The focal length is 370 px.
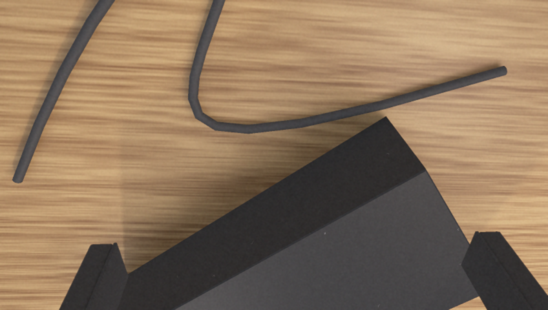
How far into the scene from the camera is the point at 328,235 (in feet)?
0.693

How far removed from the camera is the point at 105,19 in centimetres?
20.1

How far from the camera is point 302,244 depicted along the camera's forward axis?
0.214 metres

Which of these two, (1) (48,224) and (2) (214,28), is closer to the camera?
(2) (214,28)

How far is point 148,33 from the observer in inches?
8.14

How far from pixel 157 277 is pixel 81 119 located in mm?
127

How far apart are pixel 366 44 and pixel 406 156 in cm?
7.1

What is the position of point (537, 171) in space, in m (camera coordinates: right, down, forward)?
(0.201, 0.013, 0.281)

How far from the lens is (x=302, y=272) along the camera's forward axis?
22.6 centimetres

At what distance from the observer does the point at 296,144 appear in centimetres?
25.3

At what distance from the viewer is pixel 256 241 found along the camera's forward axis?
234 mm

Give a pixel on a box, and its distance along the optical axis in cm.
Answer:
(322, 241), 21.4 cm

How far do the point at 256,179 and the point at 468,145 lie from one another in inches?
6.07

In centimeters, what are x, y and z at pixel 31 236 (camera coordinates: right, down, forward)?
(-18.4, 6.2, 27.8)

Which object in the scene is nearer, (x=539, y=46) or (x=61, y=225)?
(x=539, y=46)

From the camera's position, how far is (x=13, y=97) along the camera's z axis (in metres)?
0.221

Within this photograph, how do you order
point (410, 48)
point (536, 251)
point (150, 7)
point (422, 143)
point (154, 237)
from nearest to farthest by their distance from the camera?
point (150, 7)
point (410, 48)
point (422, 143)
point (154, 237)
point (536, 251)

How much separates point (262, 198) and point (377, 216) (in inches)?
3.50
